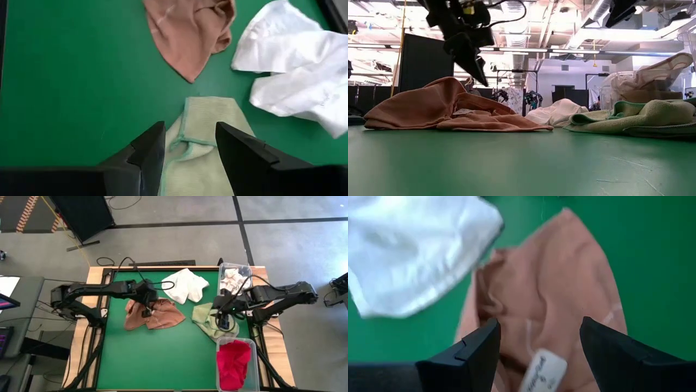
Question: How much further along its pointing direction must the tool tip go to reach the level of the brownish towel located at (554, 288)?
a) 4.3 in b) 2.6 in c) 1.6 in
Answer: a)

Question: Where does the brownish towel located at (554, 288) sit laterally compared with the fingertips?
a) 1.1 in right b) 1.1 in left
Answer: a)

